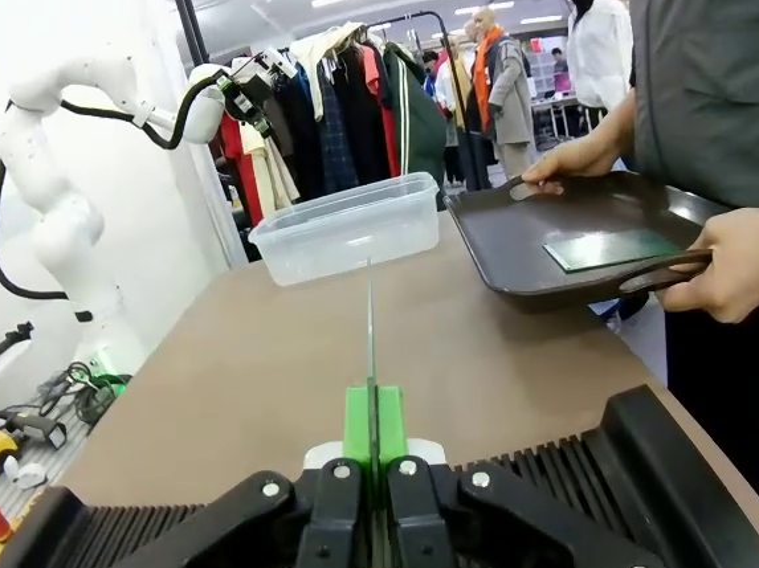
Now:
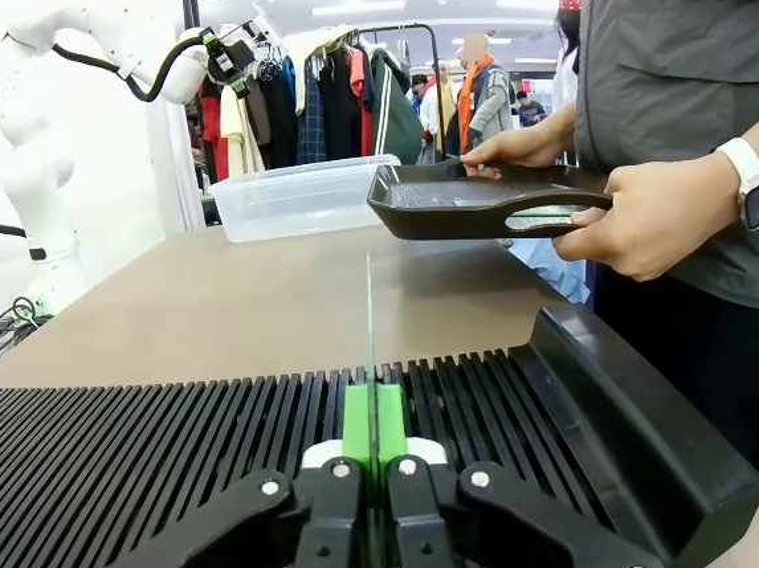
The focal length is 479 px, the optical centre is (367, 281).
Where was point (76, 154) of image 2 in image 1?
[100, 191]
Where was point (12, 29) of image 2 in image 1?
[16, 98]
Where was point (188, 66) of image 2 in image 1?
[206, 107]
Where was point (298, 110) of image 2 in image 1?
[317, 117]
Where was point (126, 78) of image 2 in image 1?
[142, 126]
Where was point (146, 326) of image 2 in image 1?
[218, 409]
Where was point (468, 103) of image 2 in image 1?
[483, 79]
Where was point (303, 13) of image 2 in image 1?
[303, 7]
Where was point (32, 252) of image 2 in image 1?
[77, 315]
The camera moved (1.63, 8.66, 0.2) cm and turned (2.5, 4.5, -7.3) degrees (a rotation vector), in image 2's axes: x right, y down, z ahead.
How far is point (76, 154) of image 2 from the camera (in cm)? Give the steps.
Match in image 1: (100, 191)
Lens distortion: too large to triangulate
Depth by eye ≈ 175.9 cm
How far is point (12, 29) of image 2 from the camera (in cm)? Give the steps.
Match in image 1: (16, 98)
Lens distortion: too large to triangulate
Depth by eye ≈ 68.0 cm
